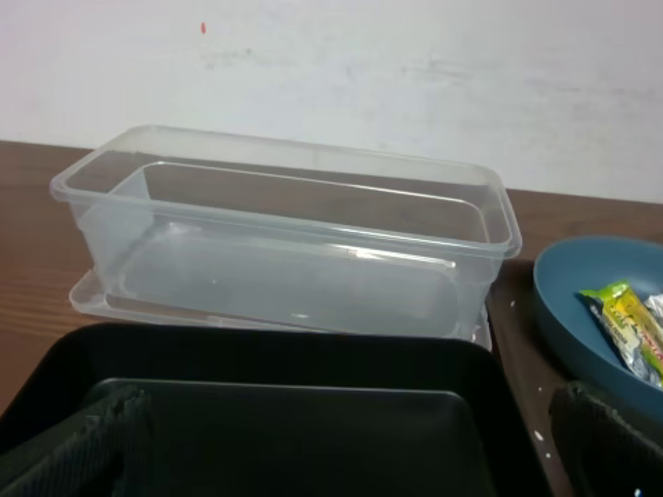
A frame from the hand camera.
> How far ahead of your fingertips is the blue dish at (584, 262), counting only the way the gripper faces?
~28.7 centimeters
> The blue dish at (584, 262) sideways from the fingers: how far?
right: 21.2 centimeters
